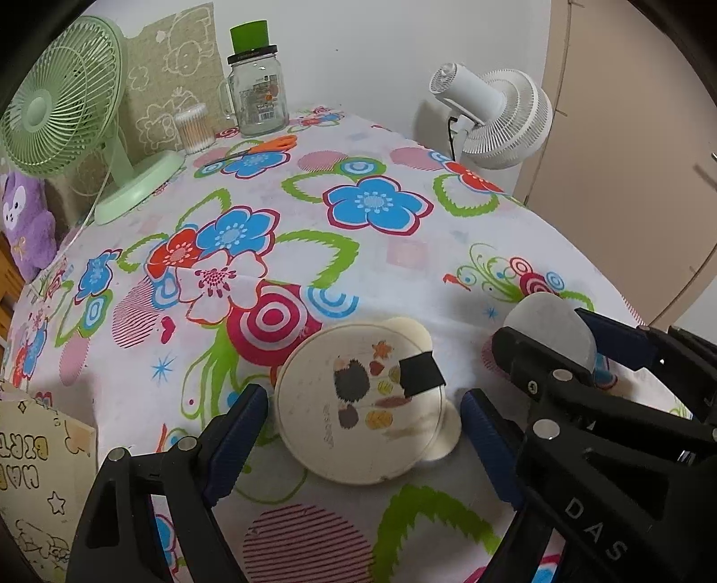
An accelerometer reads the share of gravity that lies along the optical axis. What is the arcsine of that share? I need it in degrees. Around 52°
